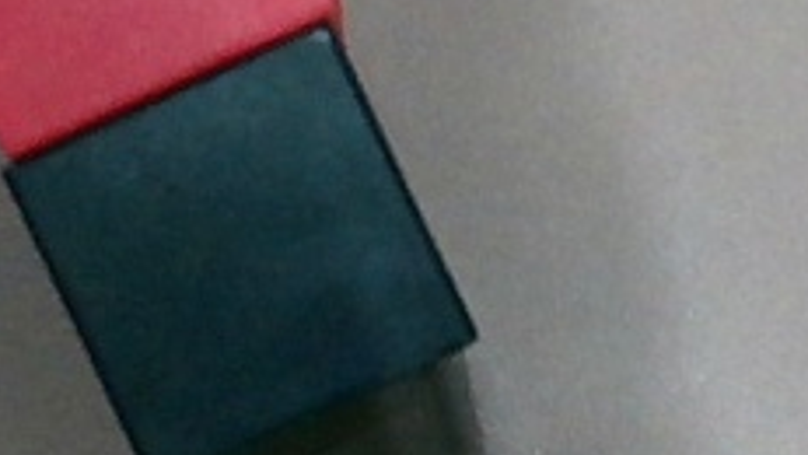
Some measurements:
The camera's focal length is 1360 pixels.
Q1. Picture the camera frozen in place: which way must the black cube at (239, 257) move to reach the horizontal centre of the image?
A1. right

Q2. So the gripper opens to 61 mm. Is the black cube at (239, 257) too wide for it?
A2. no

